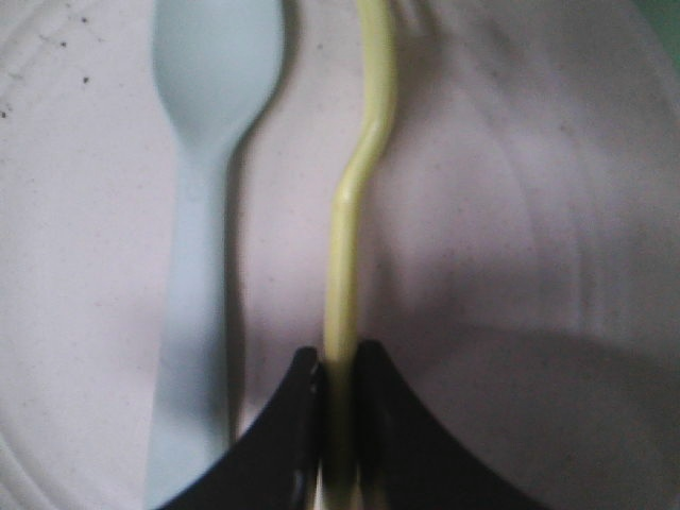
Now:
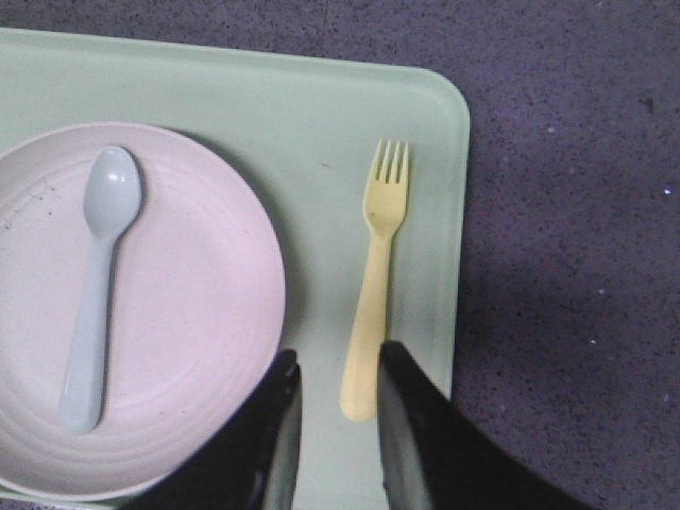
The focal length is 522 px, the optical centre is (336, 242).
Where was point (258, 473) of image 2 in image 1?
on the gripper
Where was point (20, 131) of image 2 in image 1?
out of view
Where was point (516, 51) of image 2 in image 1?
out of view
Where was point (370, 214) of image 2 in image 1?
out of view
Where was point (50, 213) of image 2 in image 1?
[86, 78]
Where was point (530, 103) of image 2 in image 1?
out of view
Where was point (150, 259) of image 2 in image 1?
[312, 195]
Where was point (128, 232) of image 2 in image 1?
[259, 127]
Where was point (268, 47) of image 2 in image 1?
out of view
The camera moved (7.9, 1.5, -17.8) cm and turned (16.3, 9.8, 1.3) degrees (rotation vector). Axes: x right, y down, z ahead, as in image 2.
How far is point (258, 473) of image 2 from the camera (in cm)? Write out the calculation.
Same point in image 1: it moves with the camera, so can't triangulate
Depth ~ 6.8 cm
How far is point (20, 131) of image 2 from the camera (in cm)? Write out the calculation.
Same point in image 1: out of view, so can't triangulate
Depth ~ 32.0 cm
